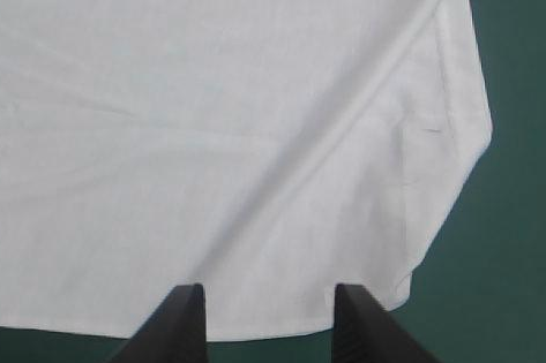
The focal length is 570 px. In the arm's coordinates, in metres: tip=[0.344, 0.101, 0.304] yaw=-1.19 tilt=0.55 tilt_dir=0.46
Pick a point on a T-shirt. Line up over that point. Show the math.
T-shirt: at (180, 99)
Where the gripper would land: (274, 298)
Offset right in the image ≈ -0.062 m
Offset up in the image ≈ 0.124 m
Image right, in the arm's axes = (cos(yaw), sin(yaw)) = (cos(-1.19), sin(-1.19)) = (0.372, -0.928)
Image up, in the arm's axes = (-sin(yaw), cos(yaw)) = (0.928, 0.372)
Move = offset right × image right + offset up × image up = -0.062 × (0.372, -0.928) + 0.124 × (0.928, 0.372) = (0.092, 0.104) m
New position = tip + move = (0.344, 0.101) + (0.092, 0.104) = (0.436, 0.205) m
Length of the move = √(0.092² + 0.104²) = 0.139 m
Lined up already (within 0.02 m)? 0.139 ≥ 0.02, so no
